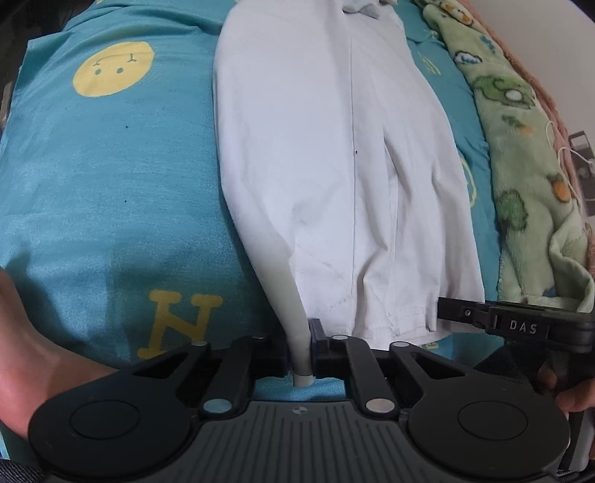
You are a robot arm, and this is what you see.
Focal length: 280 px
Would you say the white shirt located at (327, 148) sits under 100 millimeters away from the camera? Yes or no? no
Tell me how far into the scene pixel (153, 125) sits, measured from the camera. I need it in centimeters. Maybe 14.6 centimeters.
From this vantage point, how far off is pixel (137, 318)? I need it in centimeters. Around 12.8 centimeters.
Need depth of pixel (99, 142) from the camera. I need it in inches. That's 5.1 inches.
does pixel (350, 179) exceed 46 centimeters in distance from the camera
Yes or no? no
